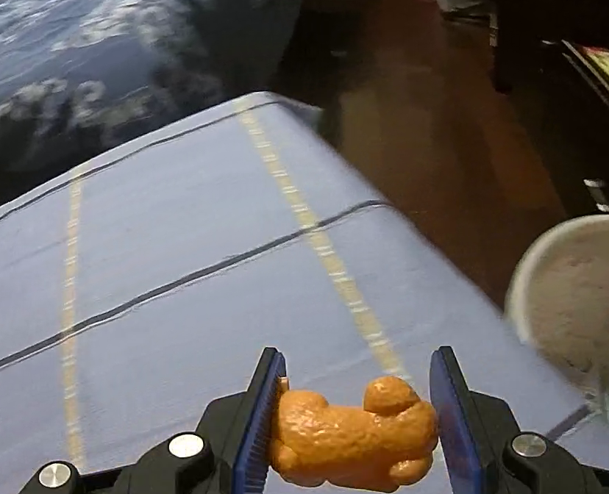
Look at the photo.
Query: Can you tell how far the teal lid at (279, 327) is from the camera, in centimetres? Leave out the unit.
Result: not visible
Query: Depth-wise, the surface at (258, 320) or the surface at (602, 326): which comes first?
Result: surface at (258, 320)
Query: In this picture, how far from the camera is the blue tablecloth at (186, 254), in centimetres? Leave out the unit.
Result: 26.7
